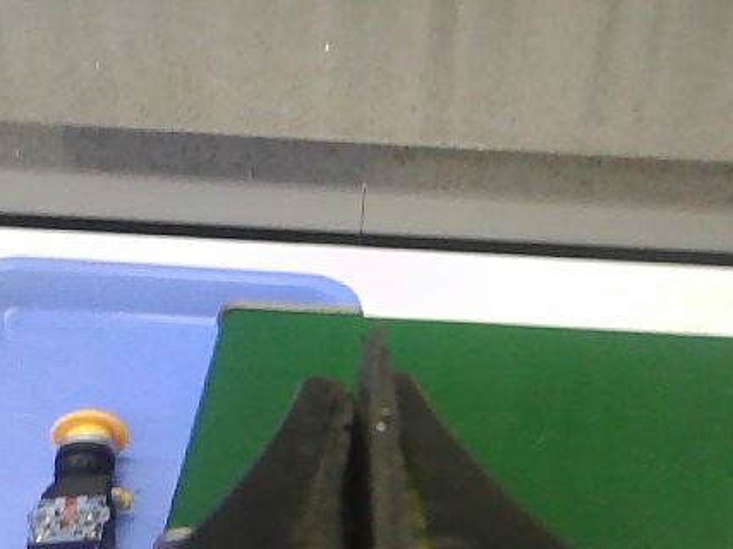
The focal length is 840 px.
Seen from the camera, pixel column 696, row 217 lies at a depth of 0.621 m.
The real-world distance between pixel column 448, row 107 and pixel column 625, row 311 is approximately 0.201 m.
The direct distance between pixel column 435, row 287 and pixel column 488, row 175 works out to 0.089 m.
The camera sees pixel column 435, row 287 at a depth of 0.605 m.
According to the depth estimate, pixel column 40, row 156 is 0.605 m from the camera.
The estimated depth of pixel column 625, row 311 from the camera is 0.593 m.
